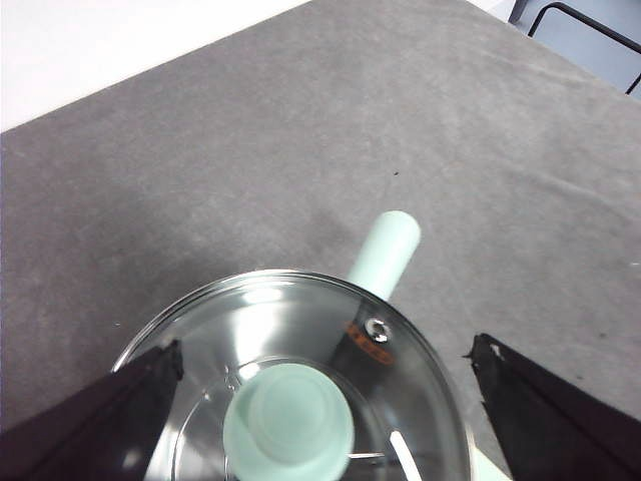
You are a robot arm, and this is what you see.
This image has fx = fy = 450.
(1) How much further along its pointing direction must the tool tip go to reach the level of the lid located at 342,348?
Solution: Around 10.6 centimetres forward.
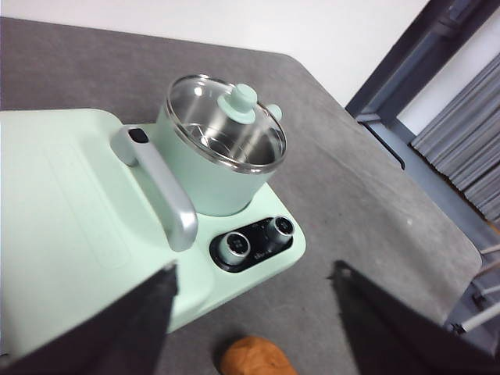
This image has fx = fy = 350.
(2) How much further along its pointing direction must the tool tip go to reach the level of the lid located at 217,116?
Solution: Around 31.6 centimetres forward.
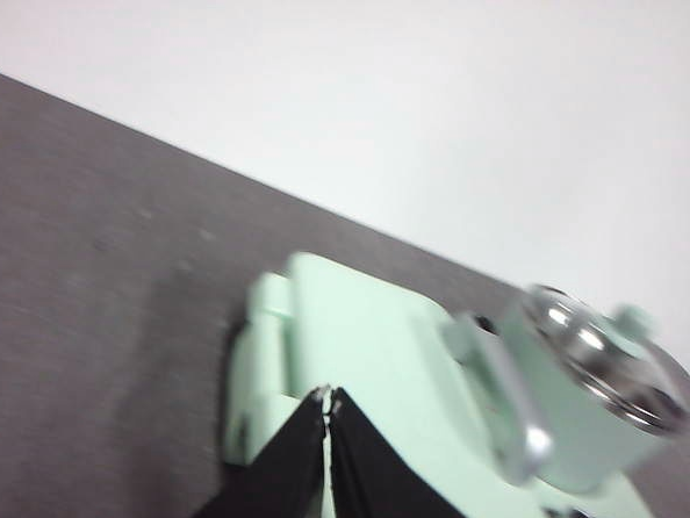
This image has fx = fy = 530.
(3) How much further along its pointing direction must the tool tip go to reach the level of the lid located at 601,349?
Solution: Around 27.8 centimetres forward.
